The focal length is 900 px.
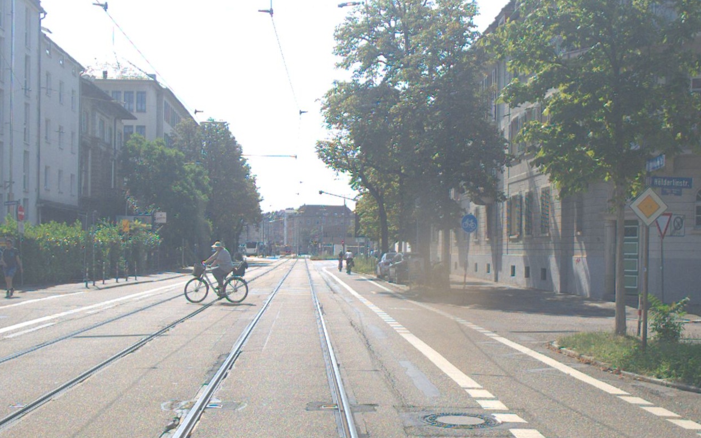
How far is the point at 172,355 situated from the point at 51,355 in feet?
5.59

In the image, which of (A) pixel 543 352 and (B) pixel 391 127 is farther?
(B) pixel 391 127

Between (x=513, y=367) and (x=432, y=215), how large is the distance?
832 inches

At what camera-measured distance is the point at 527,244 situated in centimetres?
3812

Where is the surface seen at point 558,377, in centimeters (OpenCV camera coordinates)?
(266, 194, 1156)

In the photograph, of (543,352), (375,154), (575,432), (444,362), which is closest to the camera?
(575,432)

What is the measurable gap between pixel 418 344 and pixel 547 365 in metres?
2.79

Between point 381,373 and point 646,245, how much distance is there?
19.3 m

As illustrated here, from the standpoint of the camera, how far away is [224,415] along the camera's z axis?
27.4 ft

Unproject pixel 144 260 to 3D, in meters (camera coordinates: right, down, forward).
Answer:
(-13.27, 2.56, 57.92)

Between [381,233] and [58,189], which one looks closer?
[58,189]

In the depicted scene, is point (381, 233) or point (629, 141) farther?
point (381, 233)

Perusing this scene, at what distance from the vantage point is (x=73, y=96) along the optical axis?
64967 mm

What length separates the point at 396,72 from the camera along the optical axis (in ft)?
135

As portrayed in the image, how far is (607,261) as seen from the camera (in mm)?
29776

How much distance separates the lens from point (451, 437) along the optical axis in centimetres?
758

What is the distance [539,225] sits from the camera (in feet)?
119

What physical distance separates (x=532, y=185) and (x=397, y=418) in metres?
30.1

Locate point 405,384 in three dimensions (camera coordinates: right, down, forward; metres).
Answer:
(0.65, 1.84, 10.47)

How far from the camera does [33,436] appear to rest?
7296mm

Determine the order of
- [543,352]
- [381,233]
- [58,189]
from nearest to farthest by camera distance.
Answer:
[543,352], [58,189], [381,233]

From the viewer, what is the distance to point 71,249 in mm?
40246

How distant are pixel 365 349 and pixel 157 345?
129 inches
